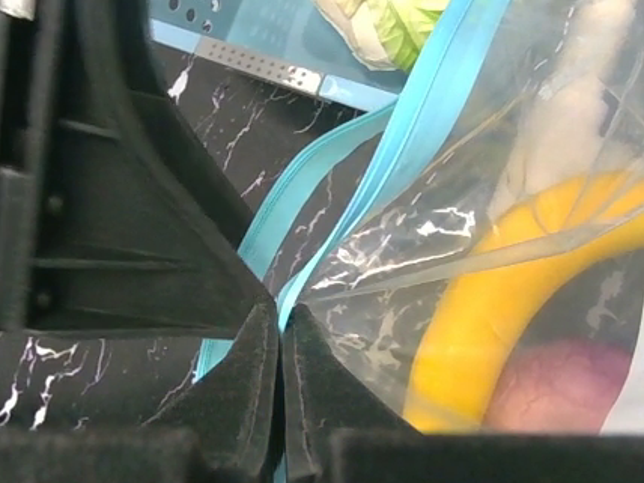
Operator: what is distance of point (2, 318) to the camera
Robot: ~17.6 centimetres
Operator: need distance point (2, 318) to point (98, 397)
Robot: ~28.6 centimetres
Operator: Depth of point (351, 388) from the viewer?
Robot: ~9.6 centimetres
